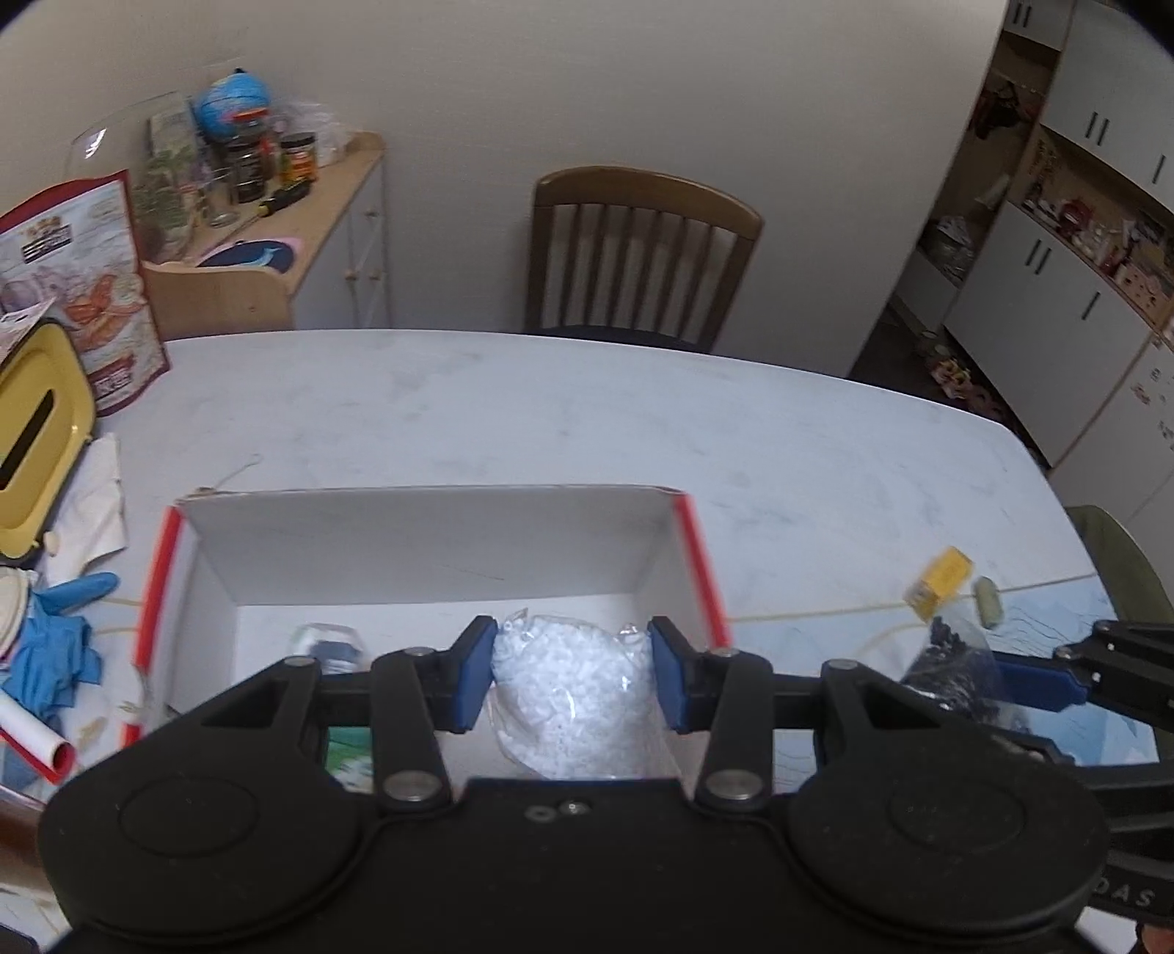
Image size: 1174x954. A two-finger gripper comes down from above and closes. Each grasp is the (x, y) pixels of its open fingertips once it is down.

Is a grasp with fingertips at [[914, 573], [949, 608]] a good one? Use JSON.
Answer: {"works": true}

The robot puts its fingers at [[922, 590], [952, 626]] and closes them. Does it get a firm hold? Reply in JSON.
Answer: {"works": false, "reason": "finger_hits_object"}

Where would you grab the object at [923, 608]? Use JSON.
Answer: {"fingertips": [[916, 566], [952, 606]]}

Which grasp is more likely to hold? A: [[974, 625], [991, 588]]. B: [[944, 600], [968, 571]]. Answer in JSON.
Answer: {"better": "A", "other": "misses"}

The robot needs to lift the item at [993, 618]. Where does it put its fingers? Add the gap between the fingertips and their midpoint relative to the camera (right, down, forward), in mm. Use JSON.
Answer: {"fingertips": [[972, 569], [996, 642]], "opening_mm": 81, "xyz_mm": [388, 99, 406]}

